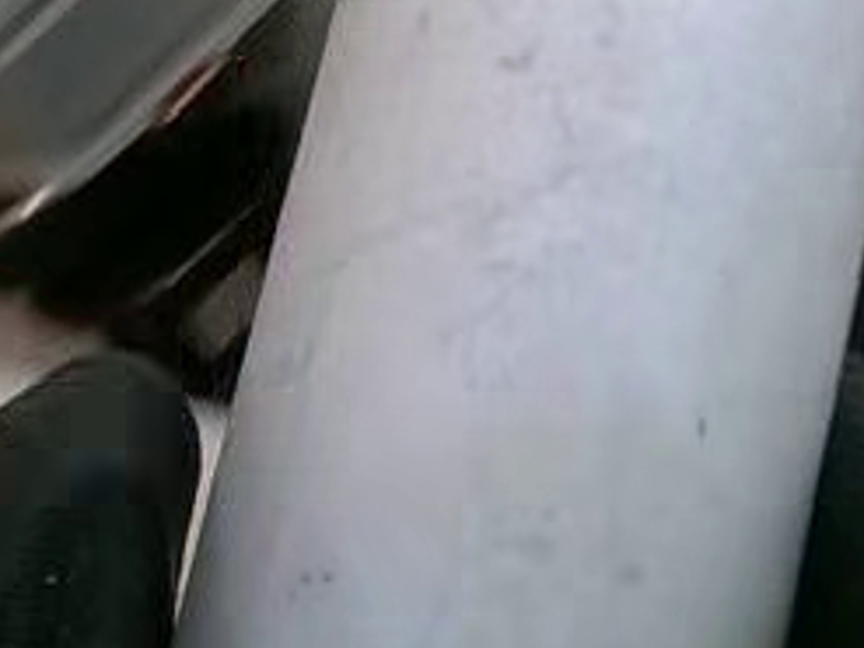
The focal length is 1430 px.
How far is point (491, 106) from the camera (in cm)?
7.6
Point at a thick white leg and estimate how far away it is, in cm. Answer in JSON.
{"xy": [599, 190], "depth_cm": 7.4}
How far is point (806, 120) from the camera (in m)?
0.077
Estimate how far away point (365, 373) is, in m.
0.076
